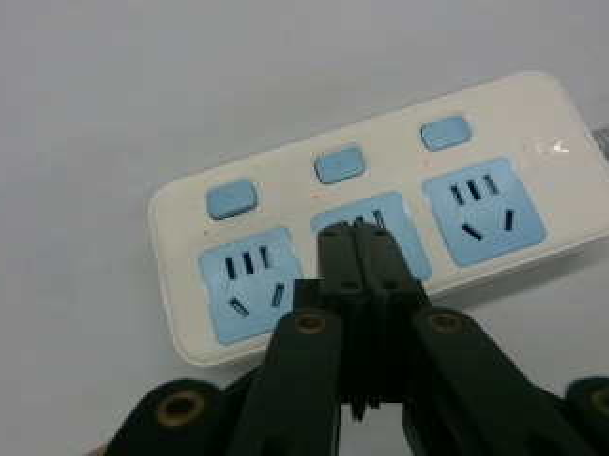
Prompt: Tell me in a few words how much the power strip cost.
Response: Can't tell from the photo.

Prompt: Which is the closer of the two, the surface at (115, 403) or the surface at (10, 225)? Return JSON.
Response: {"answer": "surface at (115, 403)"}

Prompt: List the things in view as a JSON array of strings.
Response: ["power strip", "robot gripper", "power cord"]

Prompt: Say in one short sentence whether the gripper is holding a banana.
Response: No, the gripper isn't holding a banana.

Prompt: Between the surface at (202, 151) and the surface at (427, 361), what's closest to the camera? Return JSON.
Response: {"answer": "surface at (427, 361)"}

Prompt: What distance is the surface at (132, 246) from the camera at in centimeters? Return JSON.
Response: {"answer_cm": 18.5}

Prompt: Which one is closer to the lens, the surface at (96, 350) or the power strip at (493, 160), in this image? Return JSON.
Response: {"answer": "power strip at (493, 160)"}

